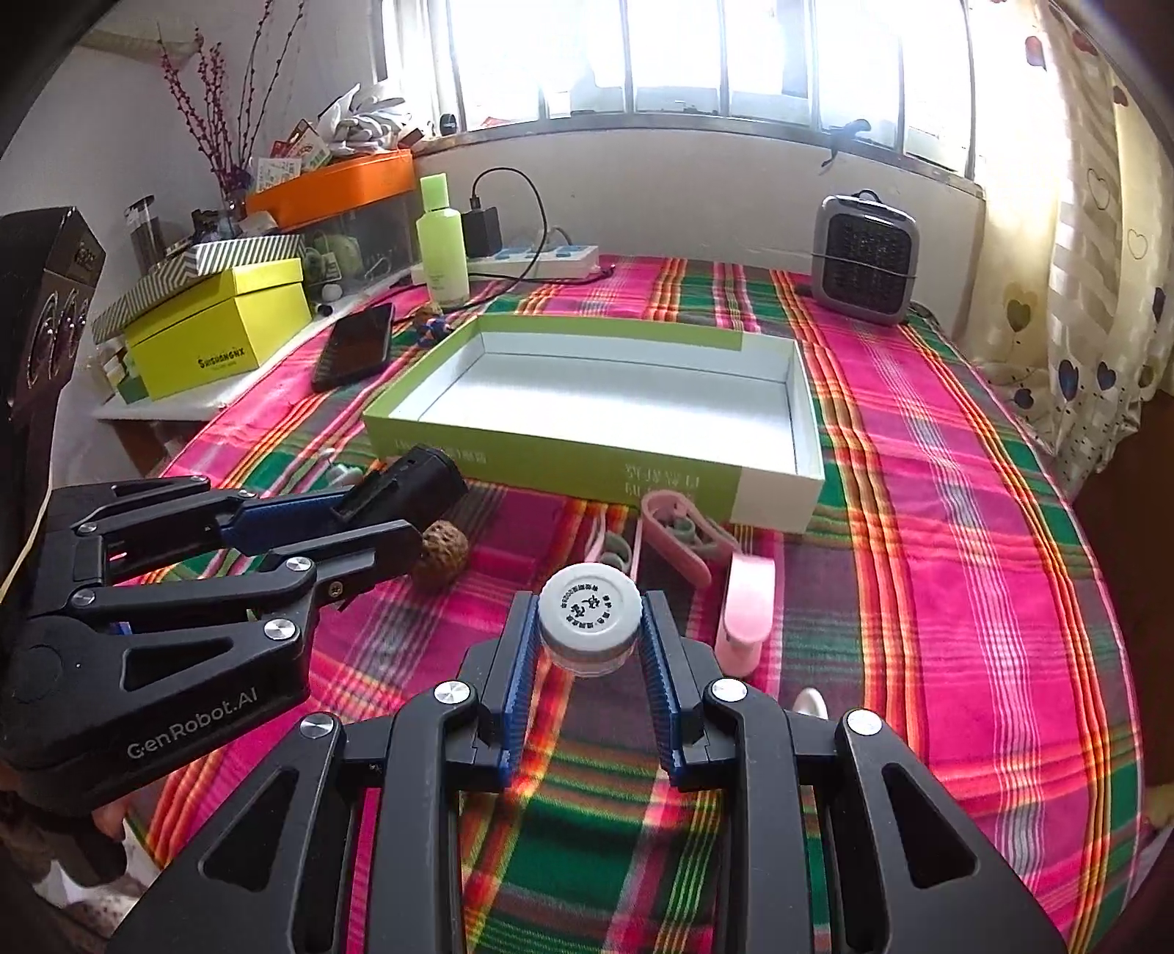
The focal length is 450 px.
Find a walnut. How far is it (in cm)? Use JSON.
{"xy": [442, 561], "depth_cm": 17.8}
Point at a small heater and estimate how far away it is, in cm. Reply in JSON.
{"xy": [866, 243], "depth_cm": 34.0}
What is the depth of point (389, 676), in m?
0.16
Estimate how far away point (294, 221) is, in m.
0.49
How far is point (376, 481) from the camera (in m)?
0.14
